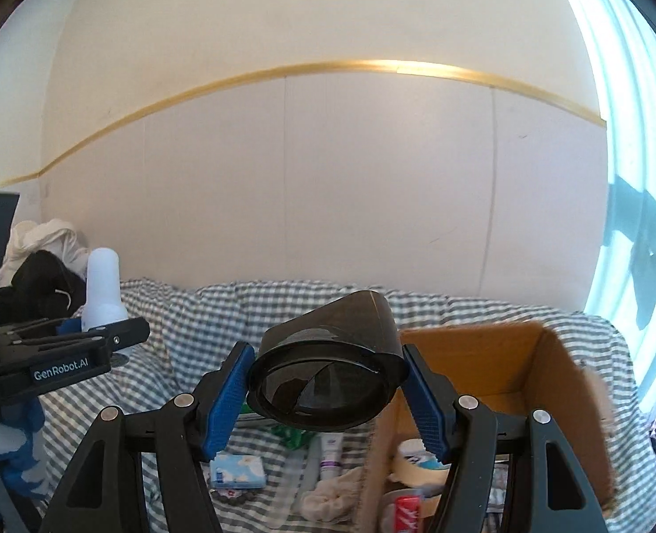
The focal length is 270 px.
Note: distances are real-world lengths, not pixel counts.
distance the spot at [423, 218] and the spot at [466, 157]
14.2 centimeters
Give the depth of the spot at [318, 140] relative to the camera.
46.7 centimeters
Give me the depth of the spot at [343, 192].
49.0 centimeters
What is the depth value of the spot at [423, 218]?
47.4 centimeters
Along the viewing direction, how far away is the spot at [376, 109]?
42.7 centimeters
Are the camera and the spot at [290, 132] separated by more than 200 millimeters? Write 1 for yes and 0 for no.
1
